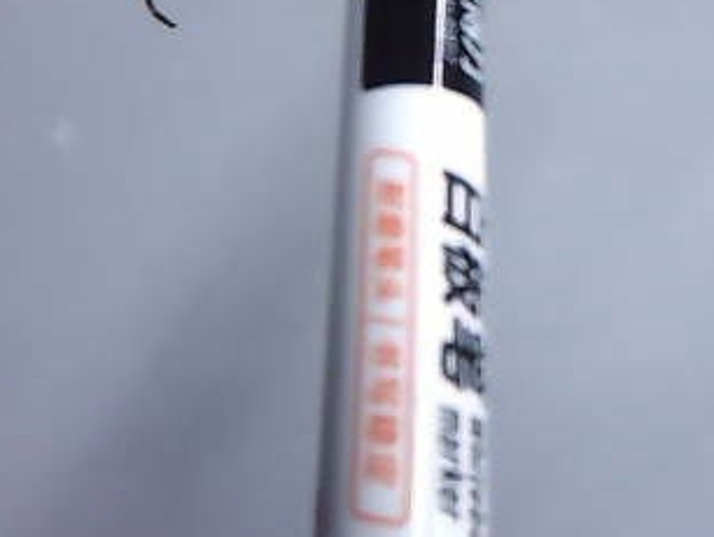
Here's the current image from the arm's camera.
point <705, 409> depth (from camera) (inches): 13.0
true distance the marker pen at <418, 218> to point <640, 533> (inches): 10.7
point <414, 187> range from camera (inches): 3.8
